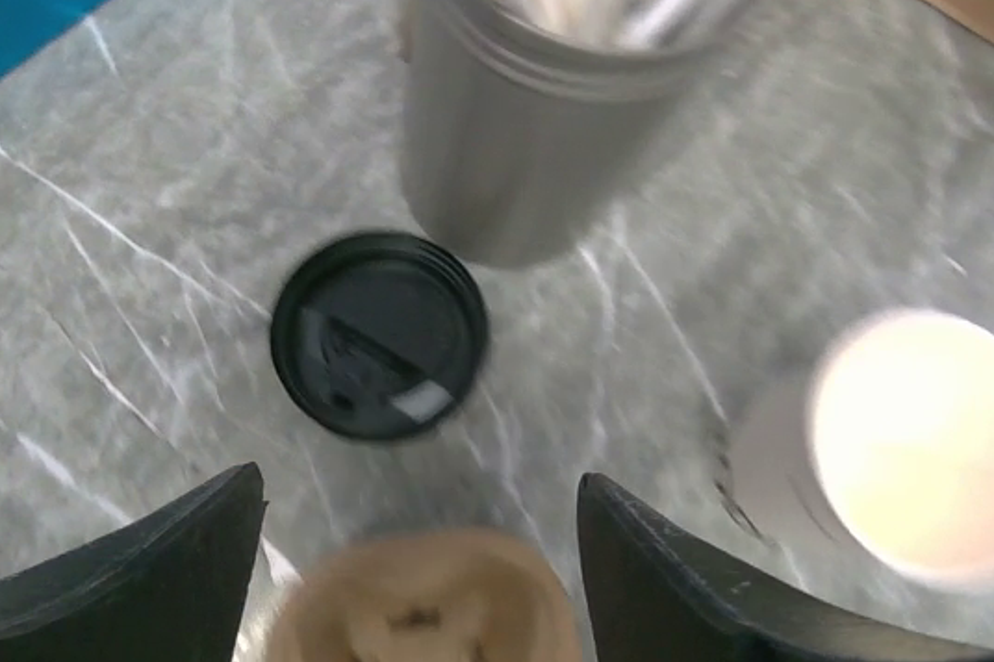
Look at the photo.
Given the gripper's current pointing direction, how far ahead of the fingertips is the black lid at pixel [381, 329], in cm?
about 14.6 cm
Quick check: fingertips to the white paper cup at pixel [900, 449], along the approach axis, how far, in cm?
about 6.1 cm
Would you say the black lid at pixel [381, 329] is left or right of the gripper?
left
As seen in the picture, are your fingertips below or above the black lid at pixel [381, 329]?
below
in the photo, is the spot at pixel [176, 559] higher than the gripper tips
no
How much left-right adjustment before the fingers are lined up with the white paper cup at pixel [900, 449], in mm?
right 157 mm
